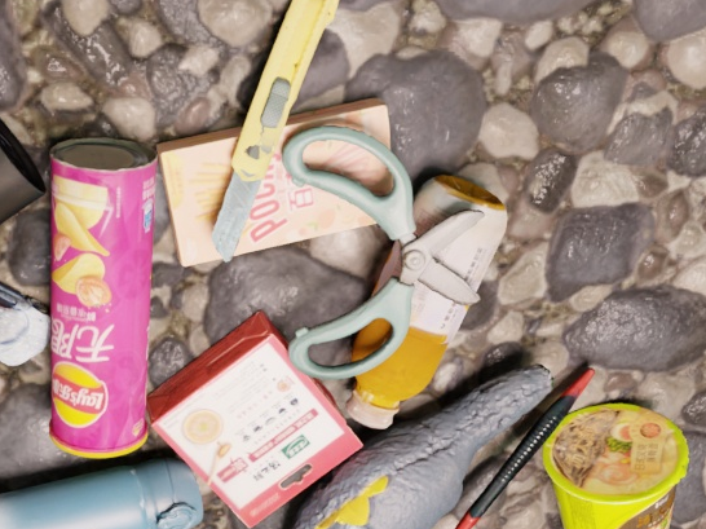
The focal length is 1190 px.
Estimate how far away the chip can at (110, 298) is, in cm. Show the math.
Edges: (102, 136), (102, 459)
Physical span across the line of sight ≈ 22.0 cm
Span in pixels = 459 - 136 = 323 px
Distance = focal length × physical span / span in pixels = 1190 × 22.0 / 323 = 81.1 cm
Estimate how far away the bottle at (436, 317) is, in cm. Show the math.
Edges: (473, 182), (359, 424)
Physical span across the line of sight ≈ 19.5 cm
Span in pixels = √((473 - 359)² + (424 - 182)²) = 268 px
Distance = focal length × physical span / span in pixels = 1190 × 19.5 / 268 = 86.6 cm
